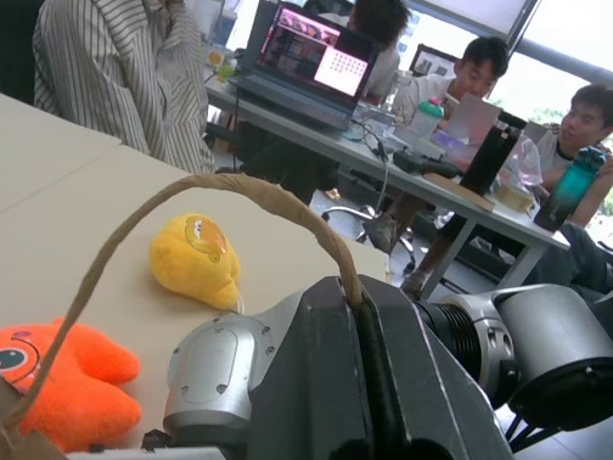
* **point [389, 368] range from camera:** 65 mm.
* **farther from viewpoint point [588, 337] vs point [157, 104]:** Point [157, 104].
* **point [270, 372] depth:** 73 mm.
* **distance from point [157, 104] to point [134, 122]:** 94 mm.
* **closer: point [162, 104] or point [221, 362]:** Point [221, 362].
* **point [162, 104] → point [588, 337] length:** 1050 mm.
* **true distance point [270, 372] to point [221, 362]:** 175 mm.
